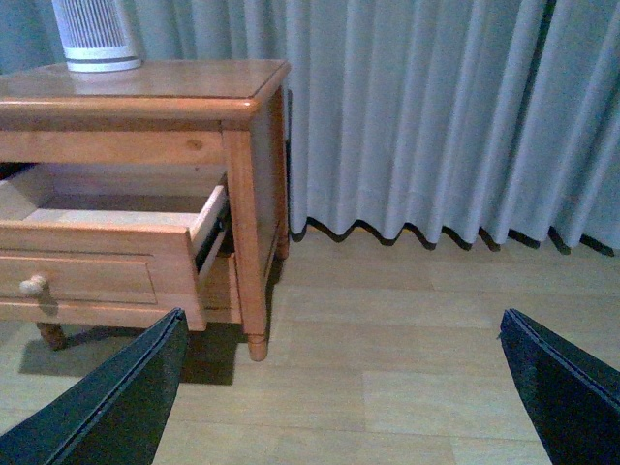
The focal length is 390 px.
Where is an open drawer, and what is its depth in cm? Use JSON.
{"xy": [97, 276], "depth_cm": 42.5}
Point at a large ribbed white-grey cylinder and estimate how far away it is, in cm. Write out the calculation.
Location: (95, 34)
Edge pixels: (61, 42), (130, 25)
Span in pixels = √((130 − 61)² + (42 − 25)²) = 71 px
Physical span ≈ 11.7 cm
Distance = focal length × physical span / span in pixels = 390 × 11.7 / 71 = 64.3 cm
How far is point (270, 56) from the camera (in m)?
0.887
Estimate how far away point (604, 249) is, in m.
1.115
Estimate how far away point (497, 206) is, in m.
1.061
